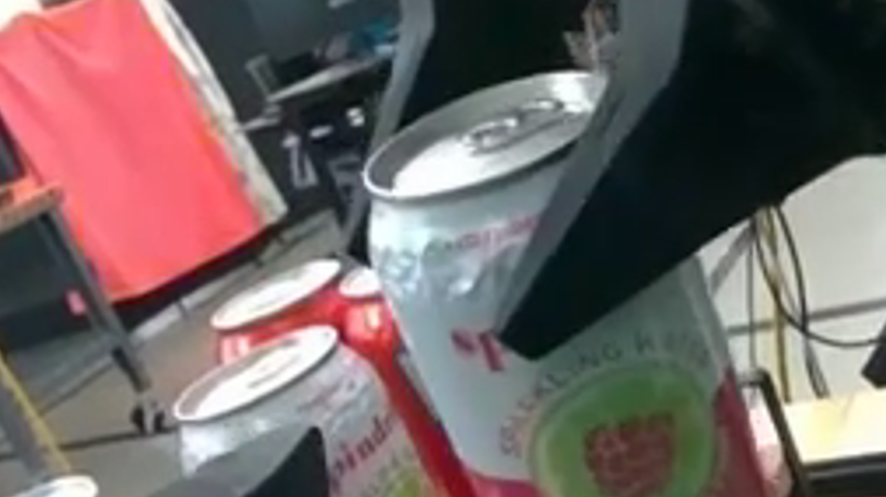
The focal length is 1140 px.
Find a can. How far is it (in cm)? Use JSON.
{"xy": [600, 432], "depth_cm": 23.8}
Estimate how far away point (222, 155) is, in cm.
537.4
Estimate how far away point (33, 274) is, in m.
4.212
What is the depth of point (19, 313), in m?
4.228
